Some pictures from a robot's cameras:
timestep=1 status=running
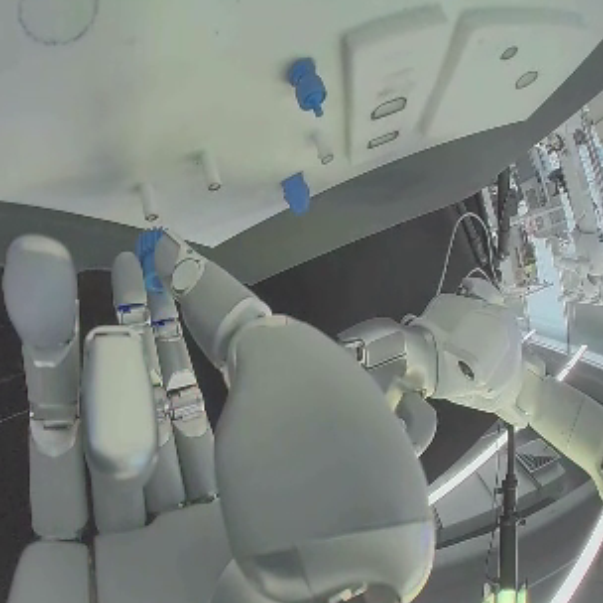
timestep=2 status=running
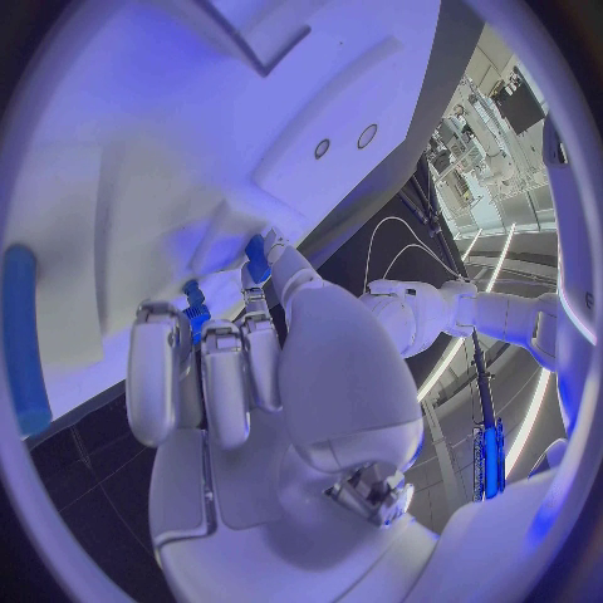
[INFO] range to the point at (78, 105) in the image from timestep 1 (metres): 0.069
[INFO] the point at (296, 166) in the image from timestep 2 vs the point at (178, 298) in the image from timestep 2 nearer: point at (296, 166) in the image from timestep 2
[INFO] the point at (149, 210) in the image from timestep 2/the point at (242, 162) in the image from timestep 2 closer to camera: point at (149, 210) in the image from timestep 2
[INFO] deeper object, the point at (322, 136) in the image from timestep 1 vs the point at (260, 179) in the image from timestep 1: point at (260, 179) in the image from timestep 1
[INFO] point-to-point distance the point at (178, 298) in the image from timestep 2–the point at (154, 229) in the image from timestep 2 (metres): 0.075
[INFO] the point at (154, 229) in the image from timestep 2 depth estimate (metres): 0.063
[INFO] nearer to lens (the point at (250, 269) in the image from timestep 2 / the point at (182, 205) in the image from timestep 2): point at (182, 205) in the image from timestep 2
